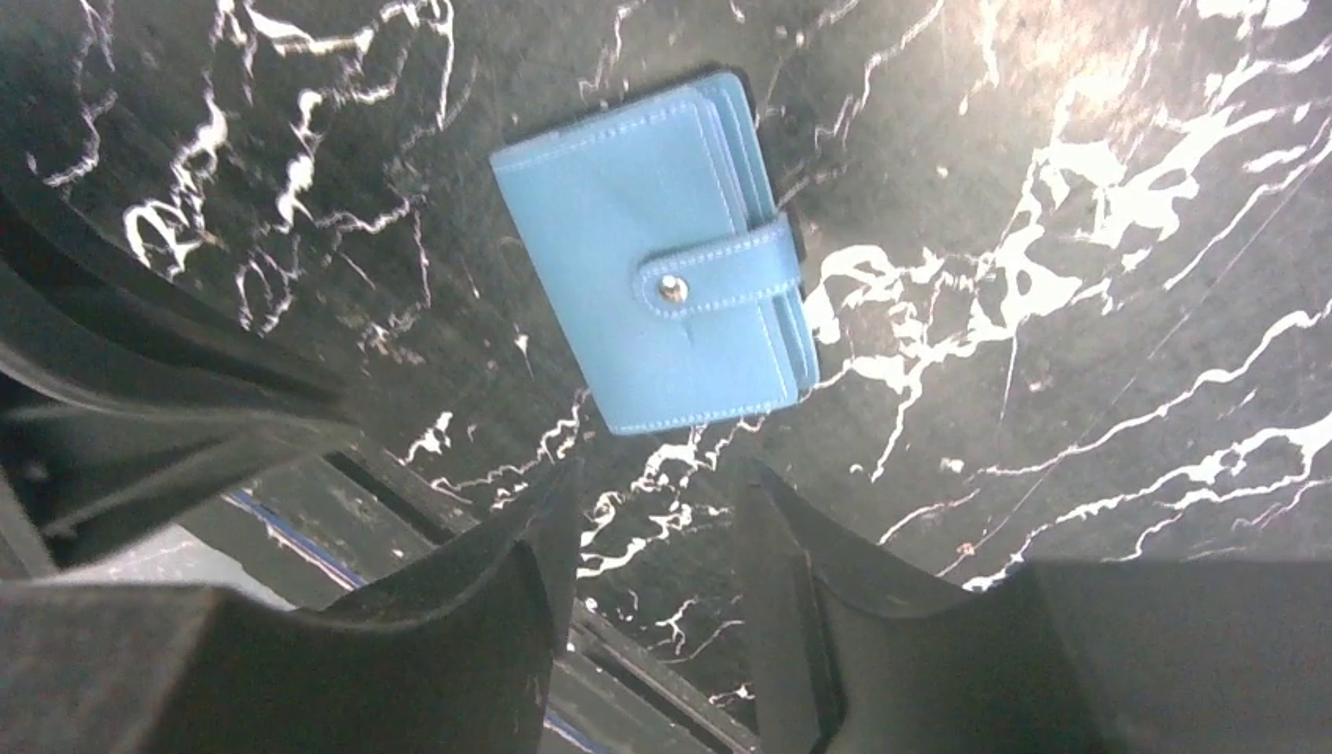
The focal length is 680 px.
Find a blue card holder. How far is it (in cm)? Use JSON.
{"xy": [654, 228], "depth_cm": 20.4}
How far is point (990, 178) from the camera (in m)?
0.191
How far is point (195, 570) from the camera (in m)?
0.396
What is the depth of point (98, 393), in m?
0.135
